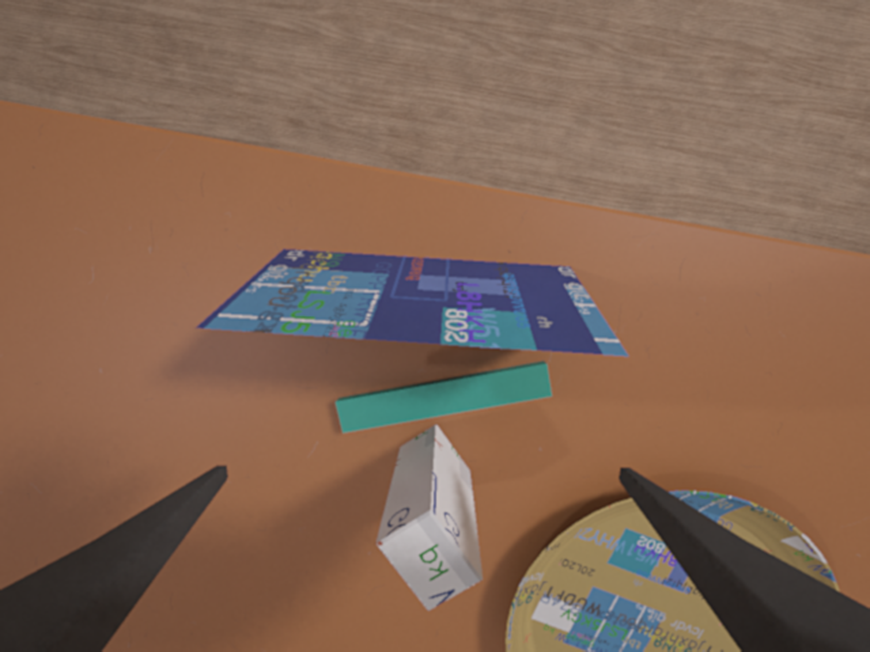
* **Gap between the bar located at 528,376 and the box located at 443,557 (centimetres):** 0.5
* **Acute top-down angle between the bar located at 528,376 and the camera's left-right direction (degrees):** 11
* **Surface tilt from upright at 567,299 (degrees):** 24
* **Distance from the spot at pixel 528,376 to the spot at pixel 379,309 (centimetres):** 7.6
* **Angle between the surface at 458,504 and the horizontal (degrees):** 90
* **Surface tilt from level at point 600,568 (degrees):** 0
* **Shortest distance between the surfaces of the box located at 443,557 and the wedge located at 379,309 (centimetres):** 4.9
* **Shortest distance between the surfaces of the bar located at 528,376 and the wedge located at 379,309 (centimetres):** 1.6
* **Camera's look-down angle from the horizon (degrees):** 81
